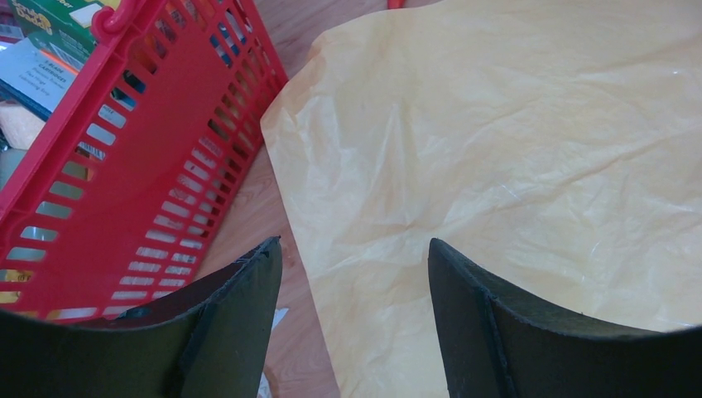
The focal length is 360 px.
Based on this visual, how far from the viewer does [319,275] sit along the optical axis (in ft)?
1.27

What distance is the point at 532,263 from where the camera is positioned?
33.7cm

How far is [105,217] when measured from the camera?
28.6cm

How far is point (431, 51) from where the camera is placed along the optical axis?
0.44 meters

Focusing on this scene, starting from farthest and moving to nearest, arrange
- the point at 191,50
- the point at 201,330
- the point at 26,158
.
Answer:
the point at 191,50 > the point at 26,158 > the point at 201,330

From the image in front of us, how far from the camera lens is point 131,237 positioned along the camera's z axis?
316 mm

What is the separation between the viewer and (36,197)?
0.23 meters

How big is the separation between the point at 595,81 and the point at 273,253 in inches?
15.93

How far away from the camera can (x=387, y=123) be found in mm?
411

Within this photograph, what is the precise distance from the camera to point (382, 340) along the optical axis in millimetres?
348

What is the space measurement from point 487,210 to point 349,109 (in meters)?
0.19

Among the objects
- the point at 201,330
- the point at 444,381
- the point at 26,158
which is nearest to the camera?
the point at 201,330

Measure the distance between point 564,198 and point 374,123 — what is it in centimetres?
21.3

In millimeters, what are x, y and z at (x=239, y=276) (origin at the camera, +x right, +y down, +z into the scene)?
(-33, 20, 98)

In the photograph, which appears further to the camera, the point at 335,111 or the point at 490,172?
the point at 335,111

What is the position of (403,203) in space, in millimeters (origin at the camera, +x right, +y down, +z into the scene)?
(50, 1, 390)

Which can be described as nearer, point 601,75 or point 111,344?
point 111,344

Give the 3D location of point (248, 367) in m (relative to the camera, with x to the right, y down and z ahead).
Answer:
(-0.032, 0.048, 0.103)

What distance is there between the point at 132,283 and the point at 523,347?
0.37 m

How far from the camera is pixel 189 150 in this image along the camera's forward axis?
34.5cm

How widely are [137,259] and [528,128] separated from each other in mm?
414

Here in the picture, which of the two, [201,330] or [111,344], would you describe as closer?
[111,344]

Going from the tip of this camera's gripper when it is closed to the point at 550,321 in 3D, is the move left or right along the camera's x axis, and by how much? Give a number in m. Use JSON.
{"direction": "right", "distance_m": 0.039}

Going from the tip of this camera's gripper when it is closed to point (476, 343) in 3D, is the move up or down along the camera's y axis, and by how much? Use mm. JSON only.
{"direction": "down", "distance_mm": 18}

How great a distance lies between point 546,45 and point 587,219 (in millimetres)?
207

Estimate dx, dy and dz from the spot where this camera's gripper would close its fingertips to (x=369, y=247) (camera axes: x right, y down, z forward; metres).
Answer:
(0.014, 0.031, 0.235)

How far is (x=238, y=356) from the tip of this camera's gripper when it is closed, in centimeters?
6.8
